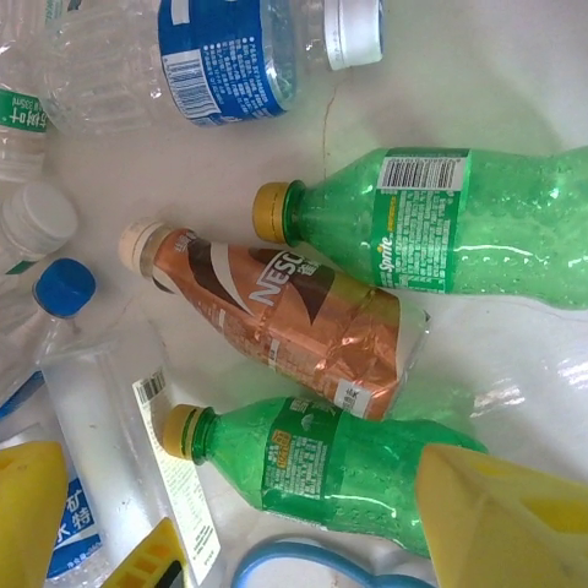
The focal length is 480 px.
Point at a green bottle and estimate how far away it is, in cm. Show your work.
Location: (483, 227)
Endpoints: (441, 148), (441, 293)
Apparent size = 293 - 148 = 145 px
Actual size ≈ 5.7 cm
Depth = focal length · actual size / apparent size = 480 · 5.7 / 145 = 18.9 cm
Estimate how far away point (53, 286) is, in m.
0.275
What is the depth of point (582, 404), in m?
0.226
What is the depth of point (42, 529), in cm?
8.4
